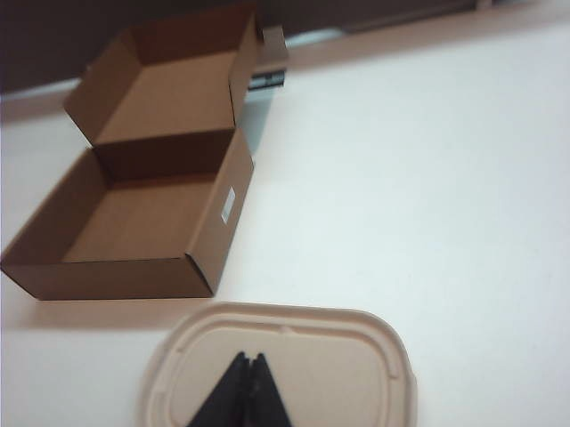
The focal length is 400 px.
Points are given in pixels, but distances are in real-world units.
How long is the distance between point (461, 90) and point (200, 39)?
1.187ft

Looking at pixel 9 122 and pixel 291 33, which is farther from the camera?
pixel 9 122

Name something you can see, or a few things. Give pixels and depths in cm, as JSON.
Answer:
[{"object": "lid", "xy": [356, 365], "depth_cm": 29.6}]

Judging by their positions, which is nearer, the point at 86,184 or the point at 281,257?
the point at 281,257

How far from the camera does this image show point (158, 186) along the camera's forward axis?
0.51 metres

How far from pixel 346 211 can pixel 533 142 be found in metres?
0.20

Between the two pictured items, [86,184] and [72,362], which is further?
[86,184]

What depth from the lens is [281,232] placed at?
410 mm

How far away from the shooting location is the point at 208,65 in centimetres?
56.8

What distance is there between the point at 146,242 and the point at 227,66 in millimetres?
266

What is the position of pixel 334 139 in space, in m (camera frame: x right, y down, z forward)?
(0.055, -0.090, 0.498)

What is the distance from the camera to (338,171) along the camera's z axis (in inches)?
17.88

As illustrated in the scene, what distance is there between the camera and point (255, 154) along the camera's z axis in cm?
51.7

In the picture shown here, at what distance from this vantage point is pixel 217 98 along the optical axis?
50.7 centimetres

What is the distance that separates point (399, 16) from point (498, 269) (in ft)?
1.63

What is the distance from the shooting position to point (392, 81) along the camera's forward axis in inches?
22.05

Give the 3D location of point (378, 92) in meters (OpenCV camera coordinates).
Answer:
(0.120, -0.161, 0.548)

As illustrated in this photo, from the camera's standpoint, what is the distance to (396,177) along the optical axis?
0.42 m
